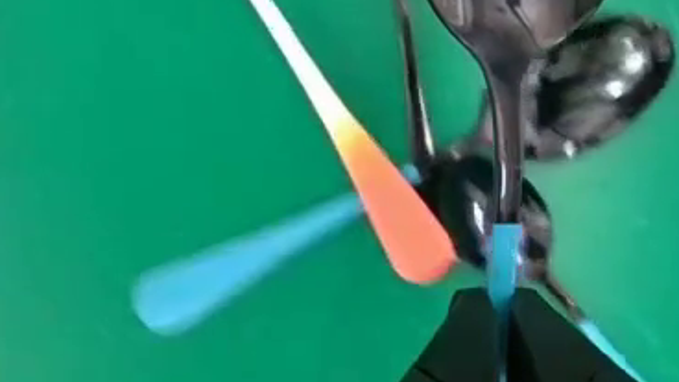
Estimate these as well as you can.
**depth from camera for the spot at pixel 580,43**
Approximately 18.8 centimeters

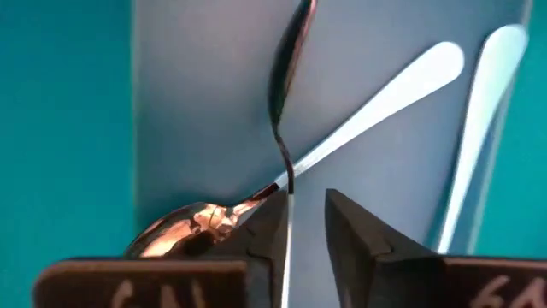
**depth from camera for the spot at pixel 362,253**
Approximately 7.3 centimeters

